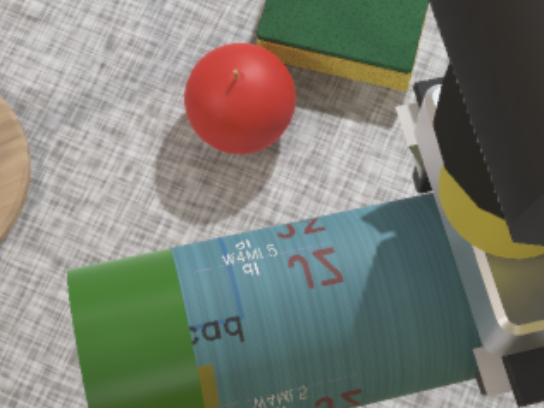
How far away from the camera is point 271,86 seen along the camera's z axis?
712 millimetres

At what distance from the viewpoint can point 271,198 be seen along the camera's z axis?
754 mm

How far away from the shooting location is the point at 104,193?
76.0 centimetres

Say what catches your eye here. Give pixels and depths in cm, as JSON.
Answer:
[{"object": "sponge", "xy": [343, 19], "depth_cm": 75.1}, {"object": "bottle", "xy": [340, 314], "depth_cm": 42.3}]

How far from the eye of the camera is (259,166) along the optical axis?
0.761m

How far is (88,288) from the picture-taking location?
427 mm

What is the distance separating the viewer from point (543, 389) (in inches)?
15.30

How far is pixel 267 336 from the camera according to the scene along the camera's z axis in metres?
0.419

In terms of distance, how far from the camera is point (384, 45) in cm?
74.5
